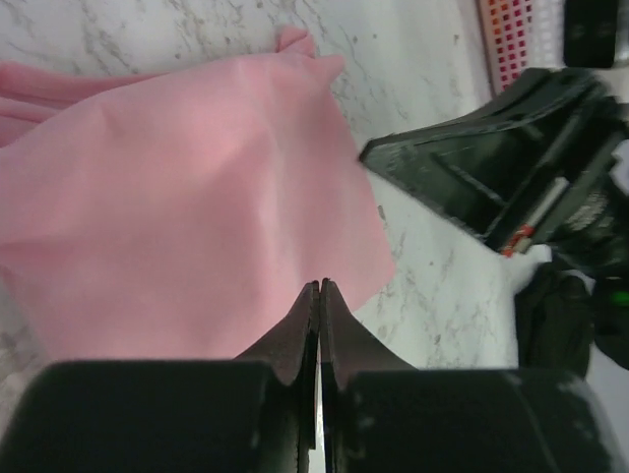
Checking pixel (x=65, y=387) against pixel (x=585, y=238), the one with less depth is pixel (x=65, y=387).
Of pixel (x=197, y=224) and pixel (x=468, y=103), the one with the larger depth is pixel (x=468, y=103).
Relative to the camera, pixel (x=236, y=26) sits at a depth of 25.2 cm.
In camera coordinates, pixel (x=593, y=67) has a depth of 20.6 cm.
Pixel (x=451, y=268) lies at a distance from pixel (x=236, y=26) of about 31.8 cm.
